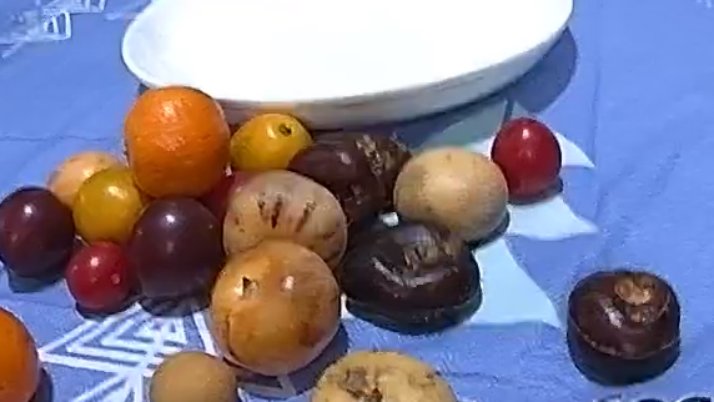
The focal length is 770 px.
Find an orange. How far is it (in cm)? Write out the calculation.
Location: (175, 137)
Edges: (173, 85), (181, 197)
Span in pixels = √((181 − 173)² + (197 − 85)²) = 112 px
True span ≈ 4.4 cm
Depth = focal length × true span ÷ span in pixels = 770 × 4.4 ÷ 112 = 30.3 cm
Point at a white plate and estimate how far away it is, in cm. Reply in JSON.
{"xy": [351, 26], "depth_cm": 45.5}
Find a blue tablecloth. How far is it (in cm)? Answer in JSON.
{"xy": [699, 209], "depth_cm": 28.1}
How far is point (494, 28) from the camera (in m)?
0.417
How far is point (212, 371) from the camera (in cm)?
23.9
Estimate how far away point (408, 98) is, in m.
0.327
